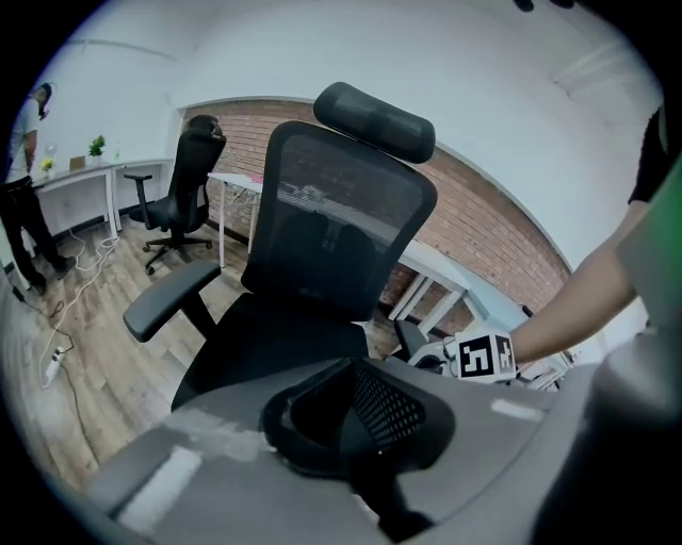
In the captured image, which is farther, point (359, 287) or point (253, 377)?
point (359, 287)

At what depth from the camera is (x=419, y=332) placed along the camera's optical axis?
0.417m

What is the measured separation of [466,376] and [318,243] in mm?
445

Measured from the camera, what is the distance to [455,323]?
1398mm

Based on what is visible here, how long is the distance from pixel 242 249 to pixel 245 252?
0.079 metres

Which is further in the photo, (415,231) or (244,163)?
(244,163)

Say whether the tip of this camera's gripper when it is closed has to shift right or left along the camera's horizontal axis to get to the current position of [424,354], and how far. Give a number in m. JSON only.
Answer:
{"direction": "right", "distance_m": 0.140}

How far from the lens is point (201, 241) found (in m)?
1.162

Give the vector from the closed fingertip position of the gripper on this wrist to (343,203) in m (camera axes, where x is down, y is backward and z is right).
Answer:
(-0.270, -0.310, -0.015)

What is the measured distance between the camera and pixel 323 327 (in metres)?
0.530

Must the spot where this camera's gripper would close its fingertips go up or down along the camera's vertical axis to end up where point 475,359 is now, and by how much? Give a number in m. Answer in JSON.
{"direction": "down", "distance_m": 0.053}

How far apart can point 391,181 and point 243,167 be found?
157.1cm

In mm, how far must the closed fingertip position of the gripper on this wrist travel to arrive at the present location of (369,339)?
1155

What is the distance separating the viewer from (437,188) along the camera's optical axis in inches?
37.93

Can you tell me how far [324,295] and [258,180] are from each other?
99.4 centimetres

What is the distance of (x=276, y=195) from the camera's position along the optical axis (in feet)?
1.261

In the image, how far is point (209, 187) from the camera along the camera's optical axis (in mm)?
1304

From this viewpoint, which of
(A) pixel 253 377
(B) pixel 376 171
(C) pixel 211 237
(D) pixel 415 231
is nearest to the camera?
(A) pixel 253 377

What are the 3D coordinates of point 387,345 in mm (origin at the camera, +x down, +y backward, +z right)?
(514, -1199, 327)

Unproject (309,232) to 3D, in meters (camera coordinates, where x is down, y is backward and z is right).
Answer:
(-0.138, -0.437, -0.104)

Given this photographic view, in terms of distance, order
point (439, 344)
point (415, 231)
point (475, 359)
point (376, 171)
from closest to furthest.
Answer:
point (475, 359)
point (439, 344)
point (376, 171)
point (415, 231)

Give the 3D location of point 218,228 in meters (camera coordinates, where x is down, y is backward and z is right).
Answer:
(-0.608, -1.503, -1.462)

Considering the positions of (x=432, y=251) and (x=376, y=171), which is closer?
(x=376, y=171)

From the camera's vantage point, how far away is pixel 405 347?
1.183 feet

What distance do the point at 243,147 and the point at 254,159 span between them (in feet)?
0.661

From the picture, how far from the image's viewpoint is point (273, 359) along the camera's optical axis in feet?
1.235

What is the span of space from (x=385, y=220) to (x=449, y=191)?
93.5 cm
